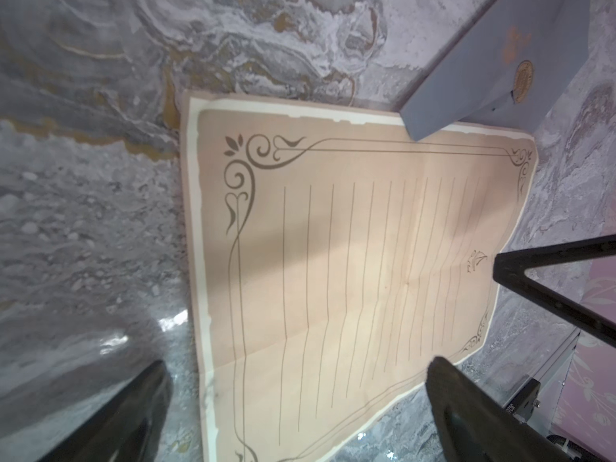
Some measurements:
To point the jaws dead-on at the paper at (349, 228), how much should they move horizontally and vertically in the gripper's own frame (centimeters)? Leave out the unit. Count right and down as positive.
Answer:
2.4, -2.5
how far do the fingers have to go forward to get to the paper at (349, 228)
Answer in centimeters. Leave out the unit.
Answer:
5.4
